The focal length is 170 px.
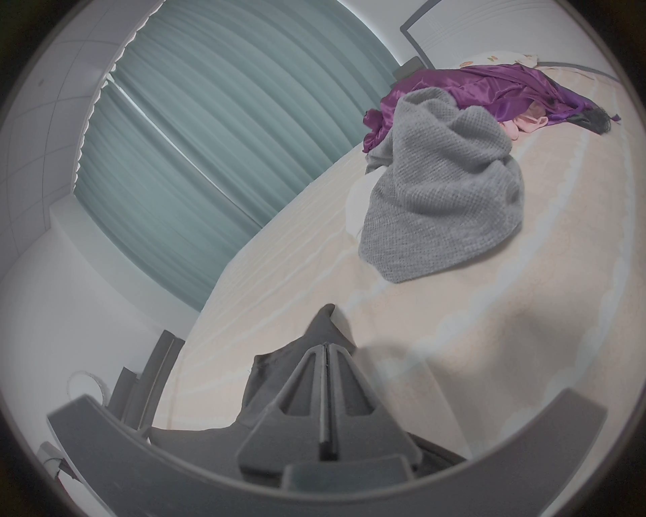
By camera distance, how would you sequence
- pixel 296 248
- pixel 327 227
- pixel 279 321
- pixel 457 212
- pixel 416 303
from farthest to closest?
pixel 296 248
pixel 327 227
pixel 279 321
pixel 416 303
pixel 457 212

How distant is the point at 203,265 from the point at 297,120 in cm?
164.2

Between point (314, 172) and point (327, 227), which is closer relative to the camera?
point (327, 227)

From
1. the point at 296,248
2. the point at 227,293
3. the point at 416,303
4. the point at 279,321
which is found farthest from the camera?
the point at 227,293

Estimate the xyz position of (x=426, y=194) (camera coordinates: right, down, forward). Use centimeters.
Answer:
(7.8, -4.8, 11.5)

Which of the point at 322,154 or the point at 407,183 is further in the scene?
the point at 322,154

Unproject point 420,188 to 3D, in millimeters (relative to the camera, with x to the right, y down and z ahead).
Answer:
(76, -54, 119)

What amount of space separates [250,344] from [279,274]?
0.153 metres

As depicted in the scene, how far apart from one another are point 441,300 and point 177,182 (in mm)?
1822

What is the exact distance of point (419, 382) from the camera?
9.0 centimetres

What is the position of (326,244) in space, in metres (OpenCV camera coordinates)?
(0.005, -0.025, 0.304)

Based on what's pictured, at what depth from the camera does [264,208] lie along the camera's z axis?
54.21 inches

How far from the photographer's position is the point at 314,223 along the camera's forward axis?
1.370ft

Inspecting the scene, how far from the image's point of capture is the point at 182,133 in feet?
3.073

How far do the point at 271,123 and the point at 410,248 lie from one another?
1.392 m

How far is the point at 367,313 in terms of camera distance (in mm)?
155

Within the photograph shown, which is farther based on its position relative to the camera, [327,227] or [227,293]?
[227,293]

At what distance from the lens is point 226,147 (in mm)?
1078

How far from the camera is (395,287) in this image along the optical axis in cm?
15.2

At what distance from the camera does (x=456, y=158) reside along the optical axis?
10.7cm

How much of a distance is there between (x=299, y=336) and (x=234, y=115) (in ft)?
4.915

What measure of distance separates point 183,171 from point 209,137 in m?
0.371

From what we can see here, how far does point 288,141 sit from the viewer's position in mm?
1123
